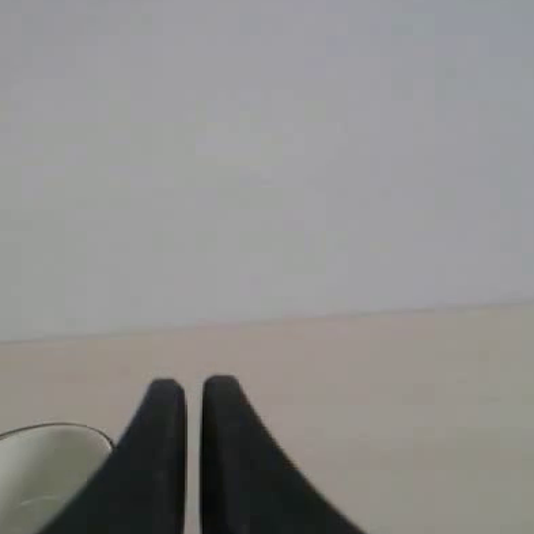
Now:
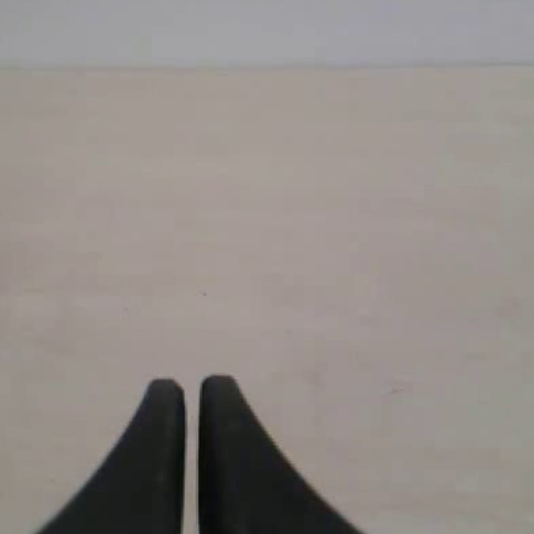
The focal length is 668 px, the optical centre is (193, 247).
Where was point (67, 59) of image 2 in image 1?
[189, 319]
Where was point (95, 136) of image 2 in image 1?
hidden
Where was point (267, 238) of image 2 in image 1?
[402, 497]
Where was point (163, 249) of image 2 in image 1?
hidden
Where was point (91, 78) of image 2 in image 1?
[212, 335]
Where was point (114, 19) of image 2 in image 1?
[230, 283]
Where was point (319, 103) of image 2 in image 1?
[434, 344]
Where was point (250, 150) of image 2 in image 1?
[372, 398]
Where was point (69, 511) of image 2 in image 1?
on the gripper
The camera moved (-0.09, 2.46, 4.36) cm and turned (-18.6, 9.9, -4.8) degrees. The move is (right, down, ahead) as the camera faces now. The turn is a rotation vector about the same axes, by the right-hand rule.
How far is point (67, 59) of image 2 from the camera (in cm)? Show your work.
Match in image 1: (189, 319)
Lens distortion: small
Without the rotation = (189, 319) rotated by (18.6, -9.9, 4.8) degrees = (73, 93)
Parallax in y = 93 - 59 = 34 px
Pixels from centre = 93 - 247 = -154 px
Depth = (focal length · move down - pixels from centre · move ahead) / parallax = (668 · 2.46 - (-154) · 4.36) / 34 = (1643.28 - (-671.44)) / 34 = 2314.72 / 34 = 68.1 cm
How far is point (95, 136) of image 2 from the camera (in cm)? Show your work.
Match in image 1: hidden, so can't triangulate
Depth ≈ 56.7 cm
